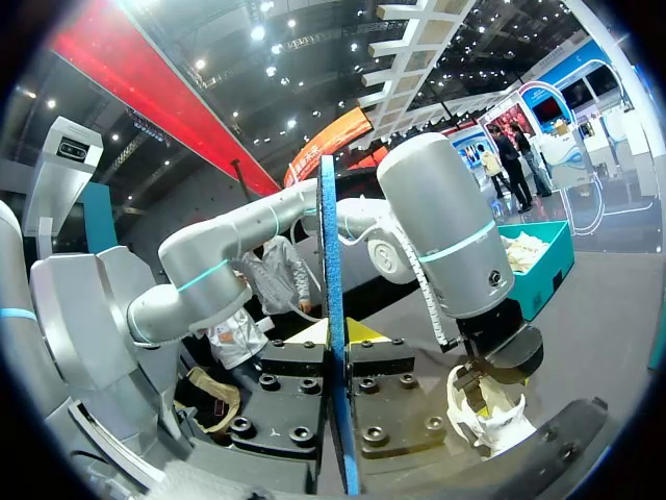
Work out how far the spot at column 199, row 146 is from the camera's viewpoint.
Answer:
Its depth is about 4.58 m.
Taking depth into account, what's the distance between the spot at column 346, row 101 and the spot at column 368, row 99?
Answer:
It's about 0.71 m.
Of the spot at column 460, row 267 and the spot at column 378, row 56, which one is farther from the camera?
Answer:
The farther one is the spot at column 378, row 56.
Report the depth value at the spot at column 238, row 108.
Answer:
The depth is 4.47 m.
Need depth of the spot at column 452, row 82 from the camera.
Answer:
I'd estimate 5.54 m.
